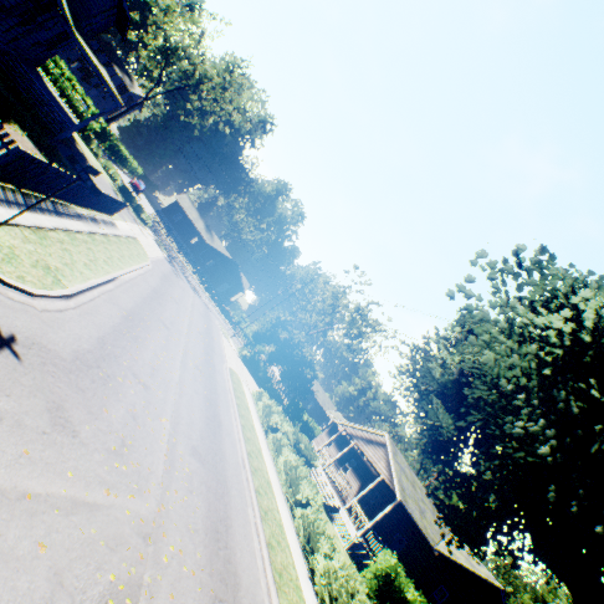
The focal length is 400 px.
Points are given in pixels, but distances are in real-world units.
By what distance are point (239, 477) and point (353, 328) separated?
174ft

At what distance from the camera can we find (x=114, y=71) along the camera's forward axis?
67.5 m

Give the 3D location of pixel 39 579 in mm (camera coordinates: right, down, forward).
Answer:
(-2893, 3031, 4652)

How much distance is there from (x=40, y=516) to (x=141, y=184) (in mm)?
58912

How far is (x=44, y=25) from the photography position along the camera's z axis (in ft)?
68.4

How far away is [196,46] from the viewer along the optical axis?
48915 mm

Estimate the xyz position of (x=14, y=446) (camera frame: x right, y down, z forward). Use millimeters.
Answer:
(-3817, 1895, 5472)

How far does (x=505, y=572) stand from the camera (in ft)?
276

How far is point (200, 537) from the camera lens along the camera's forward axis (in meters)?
8.86

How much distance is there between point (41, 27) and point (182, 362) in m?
20.1

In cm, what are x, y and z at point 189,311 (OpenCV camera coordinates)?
(-825, 58, 2933)

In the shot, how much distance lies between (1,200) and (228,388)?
52.9ft

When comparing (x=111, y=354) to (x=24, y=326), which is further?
(x=111, y=354)

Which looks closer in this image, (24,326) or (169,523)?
(24,326)

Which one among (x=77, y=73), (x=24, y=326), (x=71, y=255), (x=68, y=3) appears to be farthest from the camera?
(x=77, y=73)

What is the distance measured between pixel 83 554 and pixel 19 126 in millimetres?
18662

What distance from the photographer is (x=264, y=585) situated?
10.5m

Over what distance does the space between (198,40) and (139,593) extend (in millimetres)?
55545

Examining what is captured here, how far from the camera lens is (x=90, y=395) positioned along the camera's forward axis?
819 centimetres

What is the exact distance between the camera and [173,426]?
11461mm

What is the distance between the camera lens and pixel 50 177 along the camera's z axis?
12353mm

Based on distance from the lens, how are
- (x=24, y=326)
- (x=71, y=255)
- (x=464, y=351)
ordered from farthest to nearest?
(x=464, y=351) → (x=71, y=255) → (x=24, y=326)

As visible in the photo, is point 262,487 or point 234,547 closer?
point 234,547
